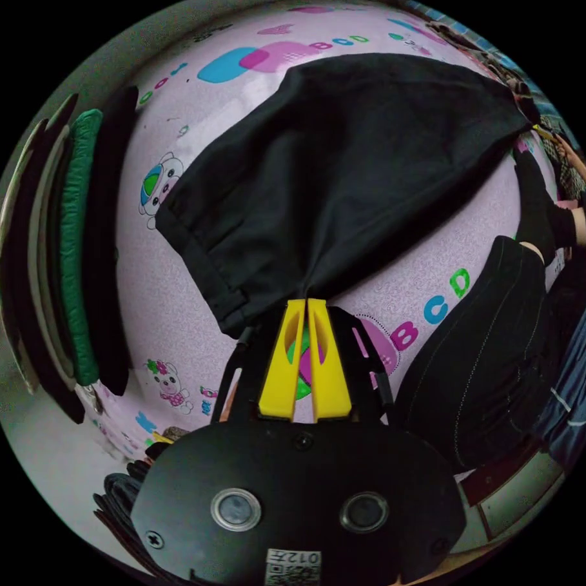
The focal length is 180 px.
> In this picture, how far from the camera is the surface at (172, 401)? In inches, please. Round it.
~10in
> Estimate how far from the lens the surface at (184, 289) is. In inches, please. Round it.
~8in
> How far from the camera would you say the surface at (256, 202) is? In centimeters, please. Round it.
~17cm
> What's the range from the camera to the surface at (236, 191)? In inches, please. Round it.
~6in
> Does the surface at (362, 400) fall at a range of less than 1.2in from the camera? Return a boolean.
false
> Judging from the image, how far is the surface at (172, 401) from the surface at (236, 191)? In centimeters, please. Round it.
~35cm
